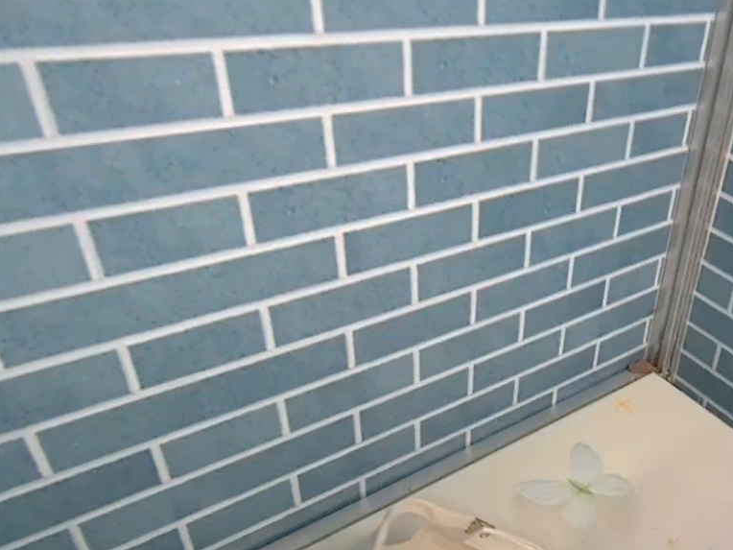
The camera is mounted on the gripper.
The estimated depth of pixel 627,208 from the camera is 67.5 cm.
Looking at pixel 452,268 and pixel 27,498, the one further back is pixel 452,268.
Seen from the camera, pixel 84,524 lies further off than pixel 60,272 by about 7.4 cm.
